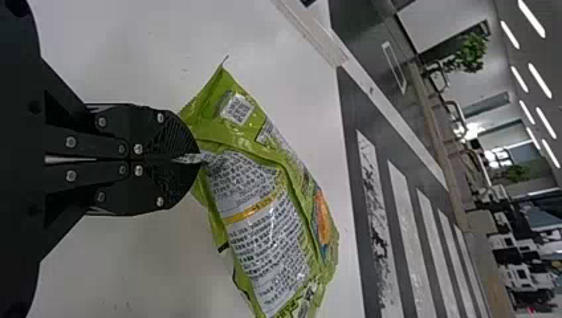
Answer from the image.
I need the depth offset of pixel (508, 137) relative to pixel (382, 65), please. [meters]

Approximately 6.29 metres.

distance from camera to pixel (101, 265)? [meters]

0.21 metres.

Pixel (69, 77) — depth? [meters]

0.25 metres or so.

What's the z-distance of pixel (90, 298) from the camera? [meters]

Around 0.20 metres.

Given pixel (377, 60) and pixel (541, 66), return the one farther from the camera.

pixel (541, 66)

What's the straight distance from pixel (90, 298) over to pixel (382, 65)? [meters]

5.49 metres or so.

